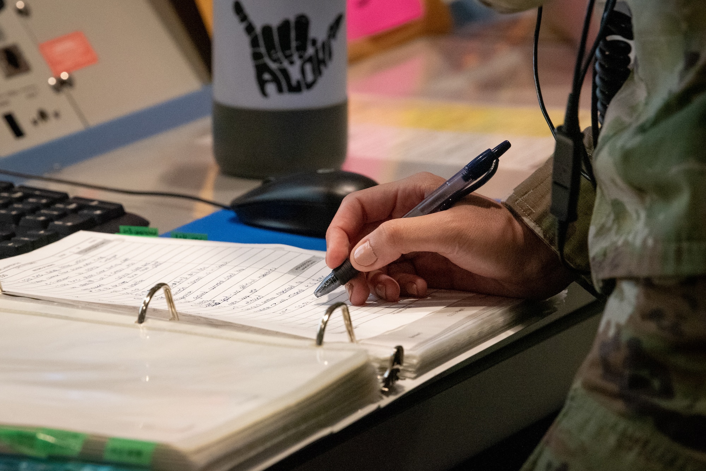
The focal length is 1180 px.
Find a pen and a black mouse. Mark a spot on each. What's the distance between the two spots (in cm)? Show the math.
Pen: pixel (432, 205), depth ≈ 69.9 cm
Black mouse: pixel (299, 201), depth ≈ 82.3 cm
Offset across the image ≈ 8.4 cm
Depth offset = 82.3 - 69.9 = 12.4 cm
Straight-line distance = √(offset across the image² + depth offset²) = √(8.4² + 12.4²) = 15.0 cm
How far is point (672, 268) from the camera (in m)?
0.525
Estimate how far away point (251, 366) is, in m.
0.574
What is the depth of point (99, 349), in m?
0.602
